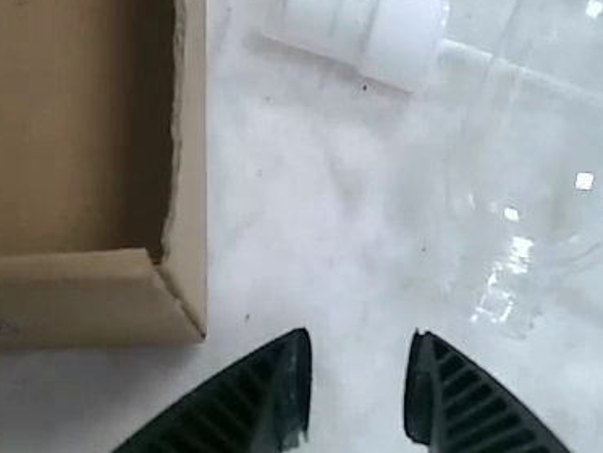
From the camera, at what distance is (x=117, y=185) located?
17.9 centimetres

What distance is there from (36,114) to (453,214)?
0.345 ft

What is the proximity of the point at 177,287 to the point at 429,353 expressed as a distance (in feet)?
0.15

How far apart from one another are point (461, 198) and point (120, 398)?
93mm

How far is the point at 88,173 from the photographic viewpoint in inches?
7.10

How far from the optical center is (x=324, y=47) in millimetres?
186

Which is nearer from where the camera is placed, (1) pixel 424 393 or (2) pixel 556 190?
(1) pixel 424 393

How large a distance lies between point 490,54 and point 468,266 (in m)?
0.06

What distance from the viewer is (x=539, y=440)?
10.2 centimetres

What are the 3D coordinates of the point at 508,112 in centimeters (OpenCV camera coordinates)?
(5.3, -2.9, 18.7)

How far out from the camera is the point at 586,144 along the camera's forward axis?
18.3 cm

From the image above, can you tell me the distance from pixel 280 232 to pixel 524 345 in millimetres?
64

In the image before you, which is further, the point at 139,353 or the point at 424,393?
the point at 139,353

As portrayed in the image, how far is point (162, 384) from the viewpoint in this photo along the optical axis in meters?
0.16

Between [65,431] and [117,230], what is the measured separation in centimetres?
4.6

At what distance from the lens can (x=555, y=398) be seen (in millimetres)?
160

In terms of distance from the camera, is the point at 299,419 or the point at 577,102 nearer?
the point at 299,419

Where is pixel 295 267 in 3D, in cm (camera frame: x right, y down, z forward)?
(-0.2, 1.0, 17.3)

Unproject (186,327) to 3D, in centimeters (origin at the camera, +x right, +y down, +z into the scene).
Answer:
(-2.3, 2.0, 14.8)

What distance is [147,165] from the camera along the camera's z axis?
0.18m

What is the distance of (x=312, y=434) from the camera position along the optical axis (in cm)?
15.7
